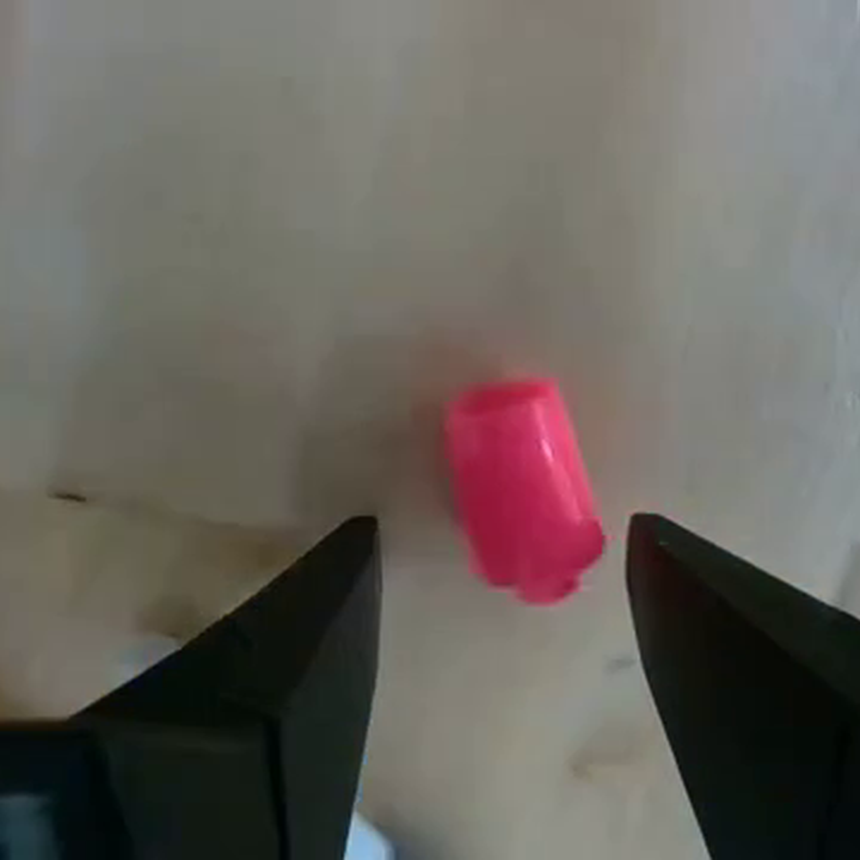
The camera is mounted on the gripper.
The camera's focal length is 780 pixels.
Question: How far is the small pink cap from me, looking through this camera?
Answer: Measured from the camera, the small pink cap is 102 mm away.

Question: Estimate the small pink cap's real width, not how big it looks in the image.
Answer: The breadth of the small pink cap is about 19 mm.

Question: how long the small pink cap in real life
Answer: From one end to the other, the small pink cap is roughly 32 mm.

